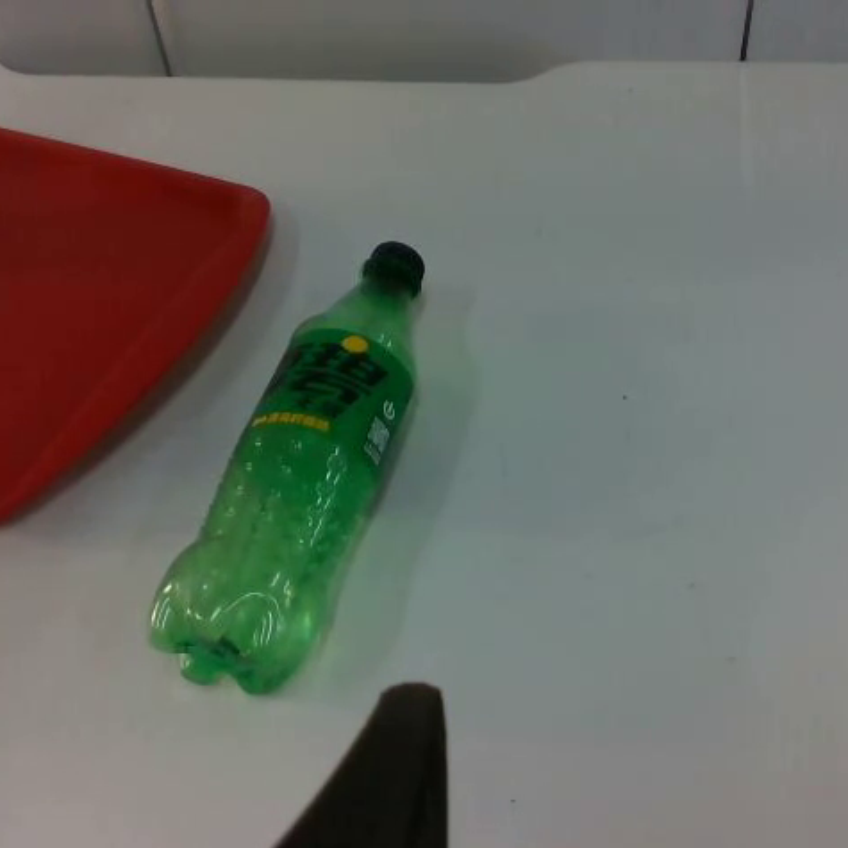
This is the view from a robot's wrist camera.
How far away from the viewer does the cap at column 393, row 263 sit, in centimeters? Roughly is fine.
That's 54 centimeters.
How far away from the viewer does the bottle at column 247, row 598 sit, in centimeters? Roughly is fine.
That's 41 centimeters.
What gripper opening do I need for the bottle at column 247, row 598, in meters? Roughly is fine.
That'd be about 0.06 meters.
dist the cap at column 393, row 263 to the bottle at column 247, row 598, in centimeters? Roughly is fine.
21 centimeters
